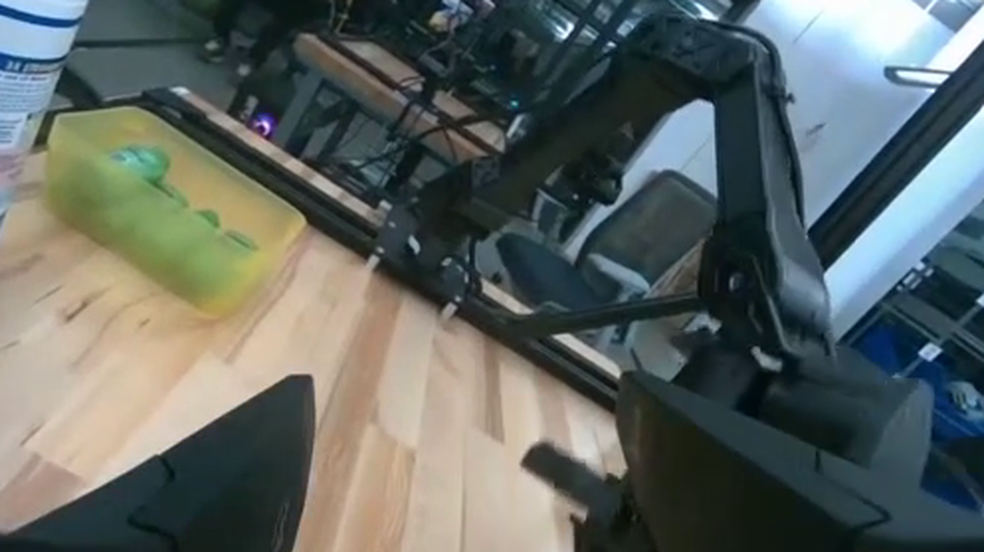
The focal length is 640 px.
<question>If you want to line up with the yellow container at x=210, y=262, is it a left or a right move?</question>
<answer>Should be left.</answer>
<question>Forward distance along the gripper's axis, fingertips to the yellow container?</question>
<answer>About 36.2 centimetres along the axis.</answer>
